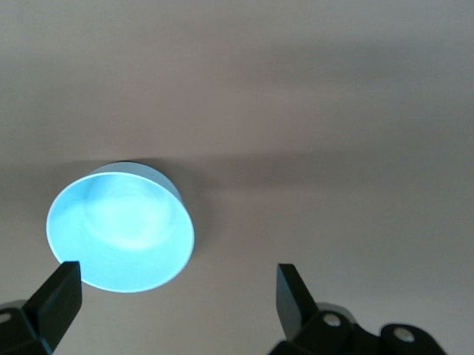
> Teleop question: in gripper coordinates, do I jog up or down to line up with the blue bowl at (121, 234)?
down
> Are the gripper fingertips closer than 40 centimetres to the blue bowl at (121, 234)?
yep
